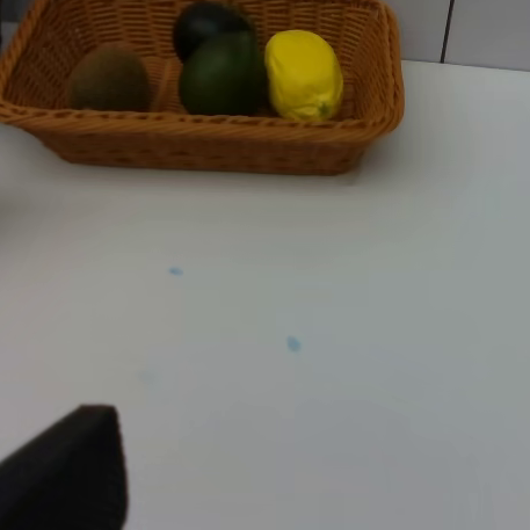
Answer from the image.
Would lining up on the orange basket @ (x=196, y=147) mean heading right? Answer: no
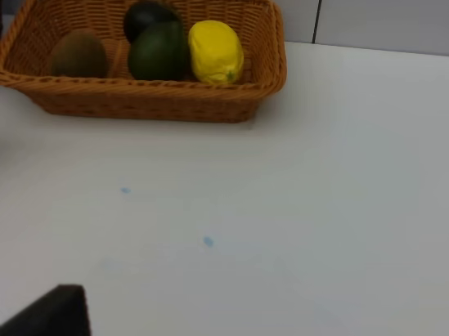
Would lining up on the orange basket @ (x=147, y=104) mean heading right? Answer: no
